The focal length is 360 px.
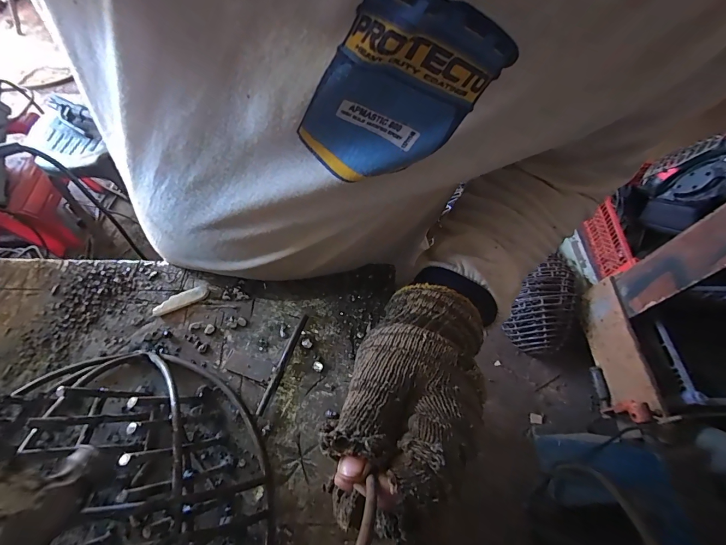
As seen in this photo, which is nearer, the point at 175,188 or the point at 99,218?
the point at 175,188

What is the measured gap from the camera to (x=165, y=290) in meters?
0.33

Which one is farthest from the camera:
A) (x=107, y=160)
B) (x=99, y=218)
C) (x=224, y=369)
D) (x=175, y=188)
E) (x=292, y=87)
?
(x=99, y=218)

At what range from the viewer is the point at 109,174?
3.328 feet

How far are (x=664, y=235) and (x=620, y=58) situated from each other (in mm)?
1202

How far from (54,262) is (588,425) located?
1375 mm

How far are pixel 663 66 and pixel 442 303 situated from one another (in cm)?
16.5

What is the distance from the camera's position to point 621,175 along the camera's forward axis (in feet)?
0.88

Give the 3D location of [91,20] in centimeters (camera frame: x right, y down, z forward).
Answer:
(-13.0, -12.1, 17.2)

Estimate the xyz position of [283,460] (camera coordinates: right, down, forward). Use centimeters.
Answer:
(-5.9, 13.9, 26.7)

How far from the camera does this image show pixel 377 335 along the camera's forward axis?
235 millimetres

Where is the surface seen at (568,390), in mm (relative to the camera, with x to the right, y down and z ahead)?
(661, 378, 1156)

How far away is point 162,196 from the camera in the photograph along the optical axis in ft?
0.81

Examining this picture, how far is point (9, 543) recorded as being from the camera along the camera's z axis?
0.14 meters

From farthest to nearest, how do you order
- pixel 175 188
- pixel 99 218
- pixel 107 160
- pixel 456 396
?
pixel 99 218, pixel 107 160, pixel 175 188, pixel 456 396

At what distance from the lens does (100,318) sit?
0.32 m

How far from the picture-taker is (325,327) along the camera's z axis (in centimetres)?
30.9

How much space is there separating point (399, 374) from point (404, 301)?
0.218 ft

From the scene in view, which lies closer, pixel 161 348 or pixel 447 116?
pixel 447 116

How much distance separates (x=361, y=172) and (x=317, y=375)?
0.17 meters

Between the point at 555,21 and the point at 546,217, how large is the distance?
0.17 meters

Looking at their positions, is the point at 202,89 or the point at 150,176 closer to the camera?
the point at 202,89

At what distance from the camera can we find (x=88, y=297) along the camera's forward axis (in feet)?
1.07
